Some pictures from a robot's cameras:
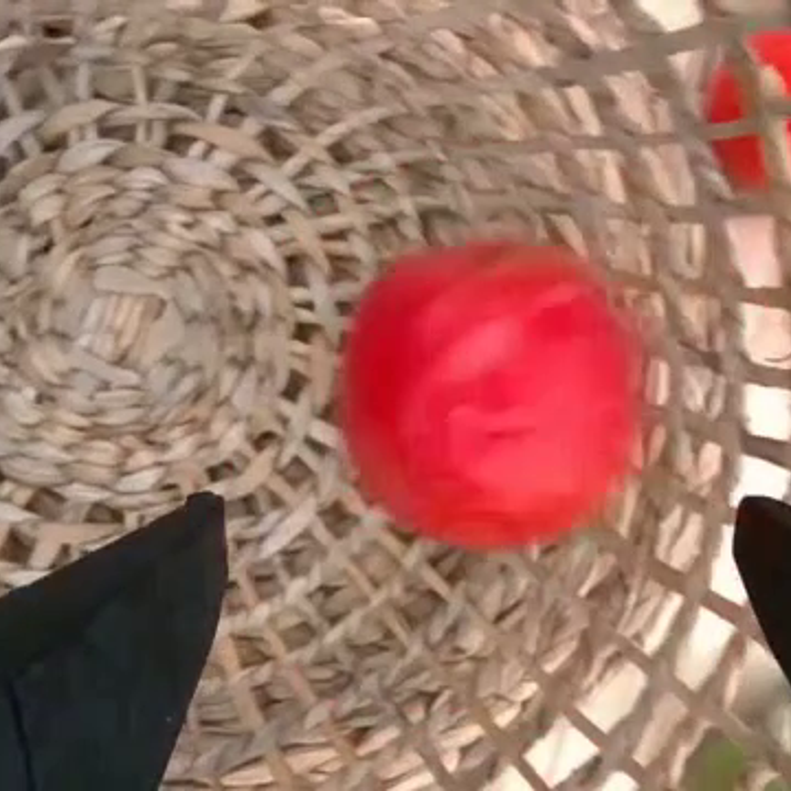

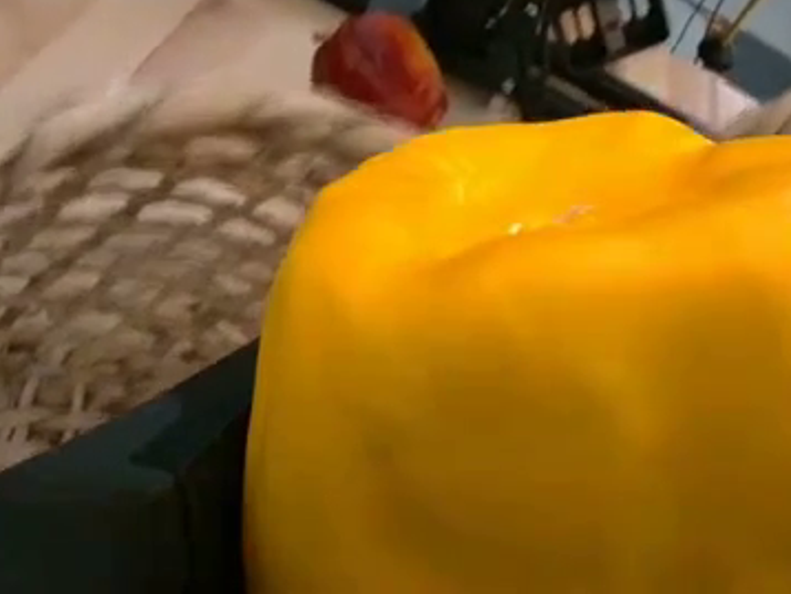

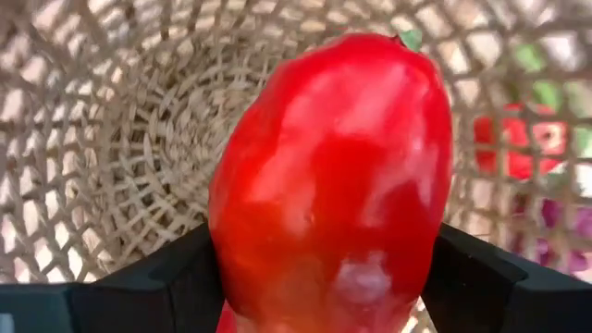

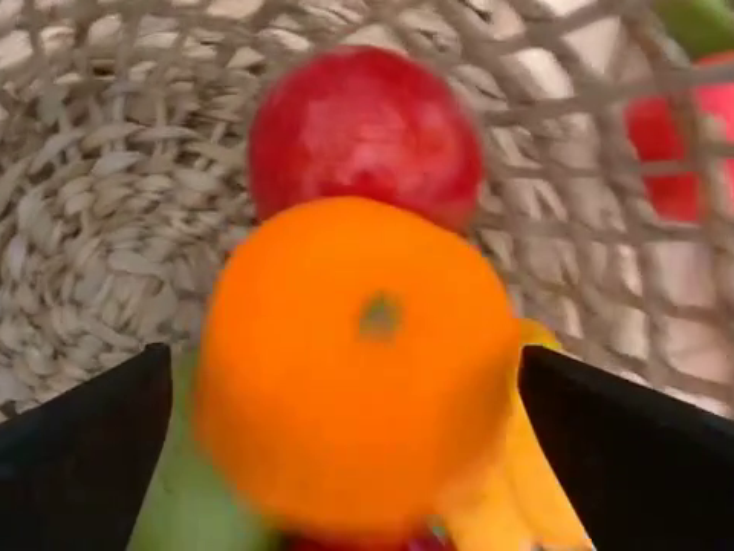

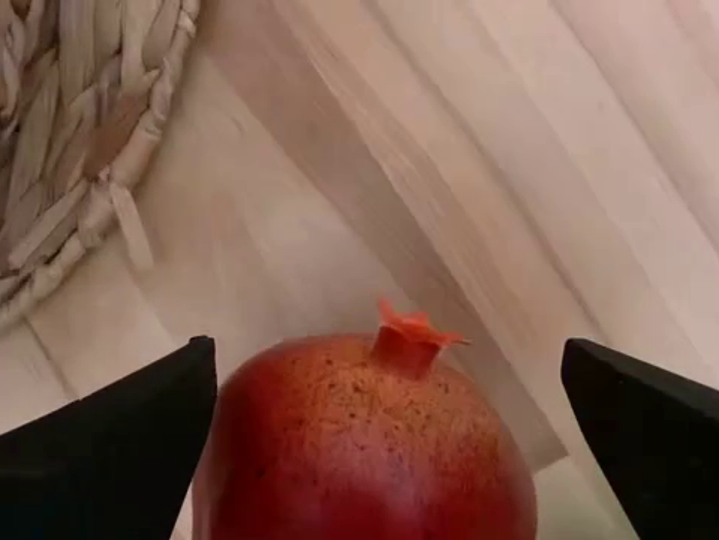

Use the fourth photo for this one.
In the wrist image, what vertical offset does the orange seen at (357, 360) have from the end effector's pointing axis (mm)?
4 up

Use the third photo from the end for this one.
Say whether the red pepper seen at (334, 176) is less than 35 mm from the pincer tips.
Nope.

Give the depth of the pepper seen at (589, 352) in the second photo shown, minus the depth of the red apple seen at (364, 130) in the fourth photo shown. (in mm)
-85

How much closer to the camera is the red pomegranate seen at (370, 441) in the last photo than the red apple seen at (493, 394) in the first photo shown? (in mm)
95

